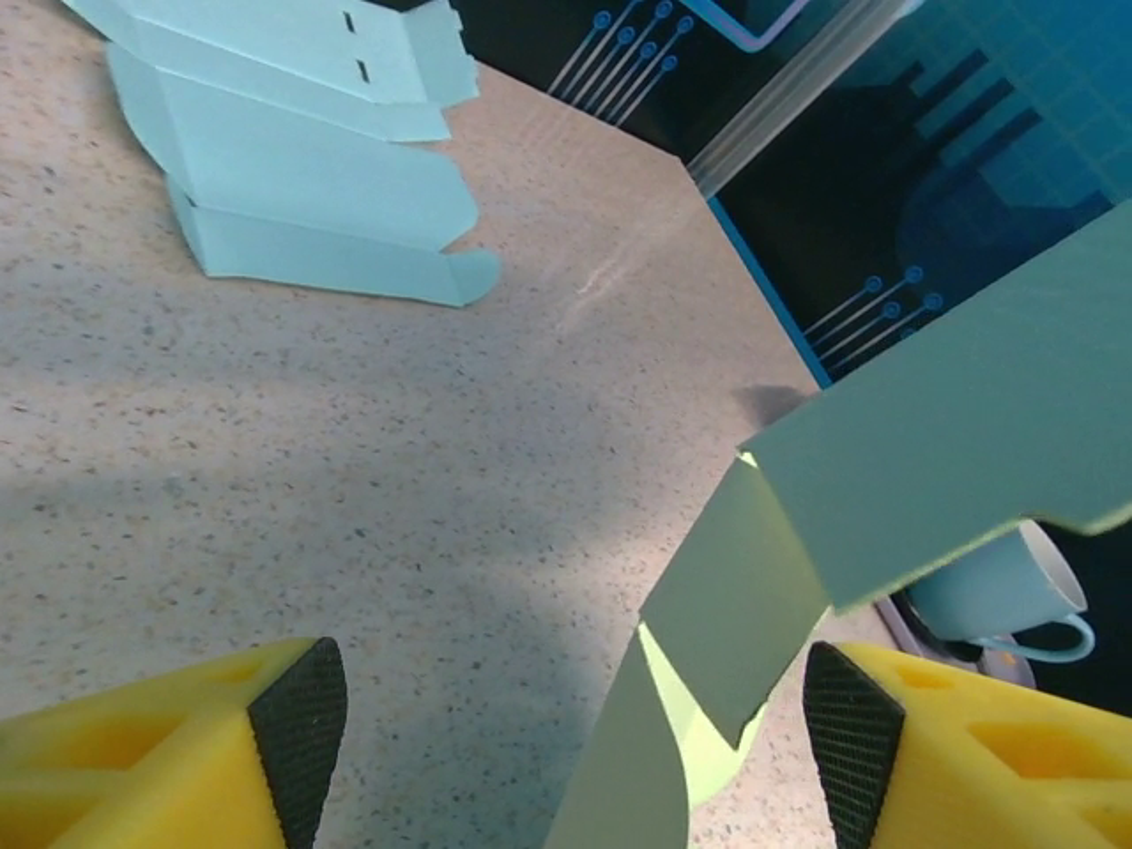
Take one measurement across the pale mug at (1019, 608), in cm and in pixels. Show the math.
Real size ≈ 10.1 cm
Edge pixels: (959, 641), (1074, 578)
Apparent size = √((1074 - 959)² + (641 - 578)²) = 131 px
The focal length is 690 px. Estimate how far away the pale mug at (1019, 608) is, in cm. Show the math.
Distance from the camera = focal length × real size / apparent size = 690 × 10.1 / 131 = 53.2 cm
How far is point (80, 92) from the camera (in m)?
0.319
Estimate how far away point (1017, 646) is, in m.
0.565
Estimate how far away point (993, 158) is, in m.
0.689
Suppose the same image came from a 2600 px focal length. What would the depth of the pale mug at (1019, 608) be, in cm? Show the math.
Distance from the camera = focal length × real size / apparent size = 2600 × 10.1 / 131 = 200.5 cm
